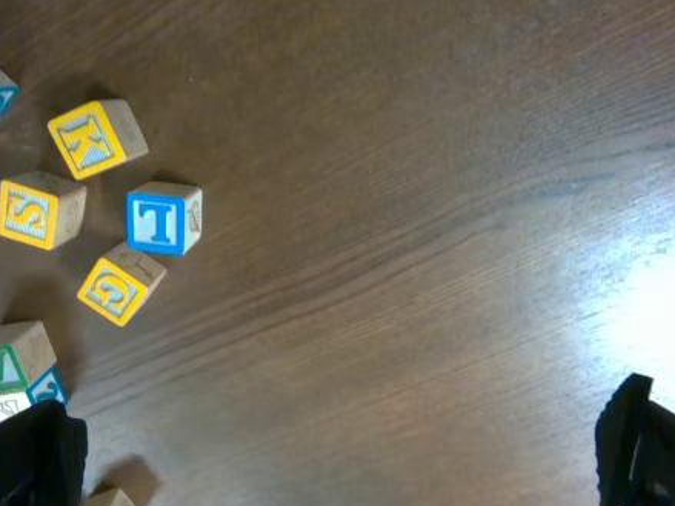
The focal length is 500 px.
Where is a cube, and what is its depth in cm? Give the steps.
Location: (40, 199)
Endpoints: (35, 246), (45, 173)
Apparent span = √((45 - 35)² + (246 - 173)²) = 74 px
Actual span ≈ 4.0 cm
Distance from the camera = focal length · actual span / apparent span = 500 · 4.0 / 74 = 27.0 cm
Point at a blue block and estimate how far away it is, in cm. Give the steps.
Location: (154, 211)
Endpoints: (126, 221), (184, 226)
Apparent span = √((184 - 126)² + (226 - 221)²) = 58 px
Actual span ≈ 3.0 cm
Distance from the camera = focal length · actual span / apparent span = 500 · 3.0 / 58 = 25.9 cm
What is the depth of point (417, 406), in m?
0.32
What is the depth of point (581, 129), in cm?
25.6
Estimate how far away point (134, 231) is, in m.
0.26
